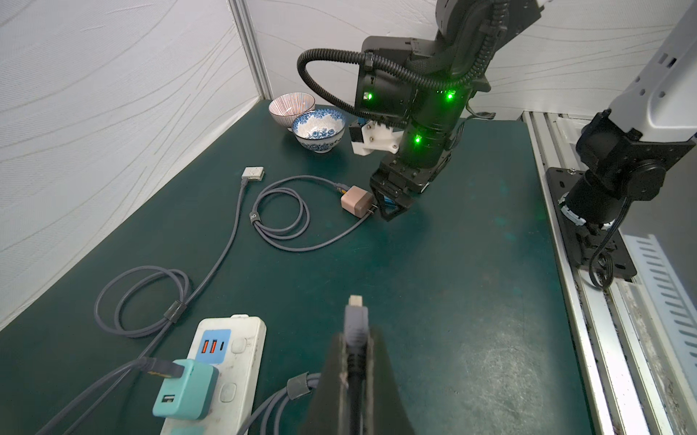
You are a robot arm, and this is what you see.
Not the length, the width: how wide is the pink charger located at (353, 201)? In millimeters, please.
Answer:
In reality, the pink charger located at (353, 201) is 50 millimeters wide.
which is deeper the pink charger located at (353, 201) or the teal charger located at (184, 391)
Answer:
Between the pink charger located at (353, 201) and the teal charger located at (184, 391), the one lying at greater depth is the pink charger.
Say how far the teal charger located at (184, 391) is from the pink charger located at (353, 201). In millimeters, please.
Answer:
The pink charger located at (353, 201) lies at a distance from the teal charger located at (184, 391) of about 301 millimeters.
